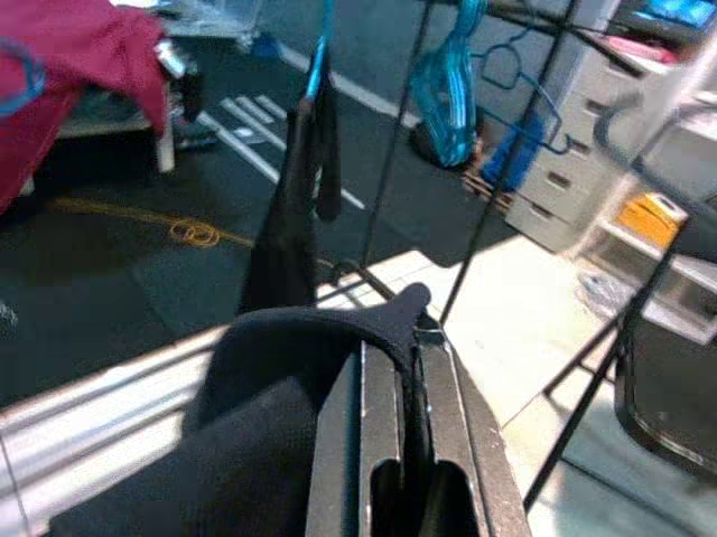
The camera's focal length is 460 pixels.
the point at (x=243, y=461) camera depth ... 3.5 inches
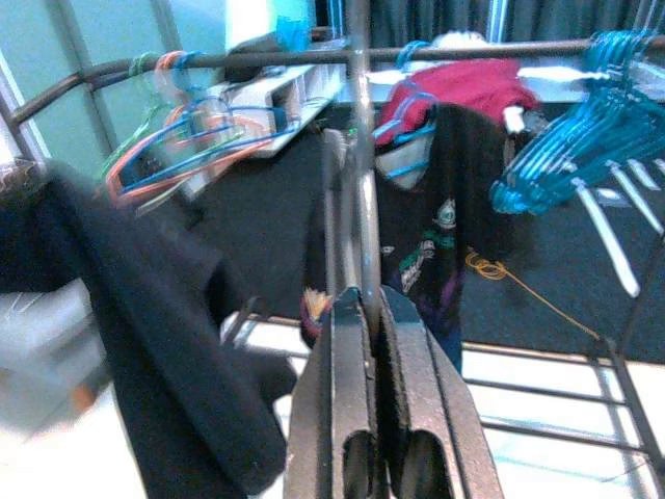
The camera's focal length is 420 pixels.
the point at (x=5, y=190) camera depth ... 14.6 inches
